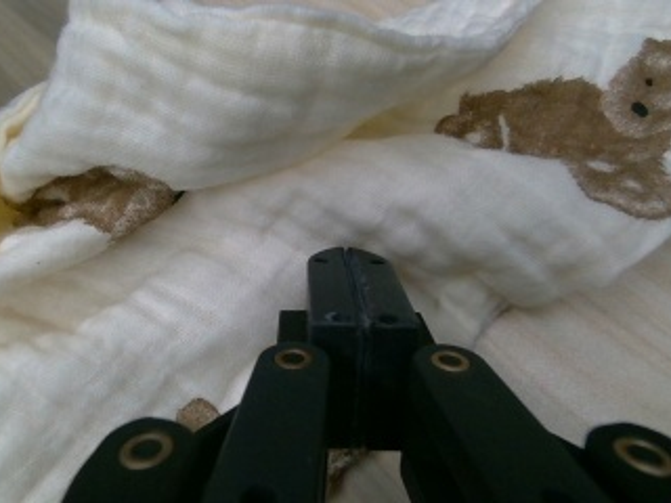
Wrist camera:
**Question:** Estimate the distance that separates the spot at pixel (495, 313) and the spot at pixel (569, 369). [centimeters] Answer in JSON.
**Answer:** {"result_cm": 2.9}

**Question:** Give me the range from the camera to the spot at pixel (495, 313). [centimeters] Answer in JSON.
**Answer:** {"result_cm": 9.6}

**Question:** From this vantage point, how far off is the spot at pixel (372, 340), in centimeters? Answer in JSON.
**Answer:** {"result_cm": 7.2}

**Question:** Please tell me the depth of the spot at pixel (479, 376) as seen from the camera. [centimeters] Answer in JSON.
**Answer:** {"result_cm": 6.6}

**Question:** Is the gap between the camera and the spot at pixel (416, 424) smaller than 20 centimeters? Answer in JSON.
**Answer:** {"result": true}

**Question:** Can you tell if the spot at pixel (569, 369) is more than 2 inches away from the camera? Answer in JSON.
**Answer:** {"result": true}

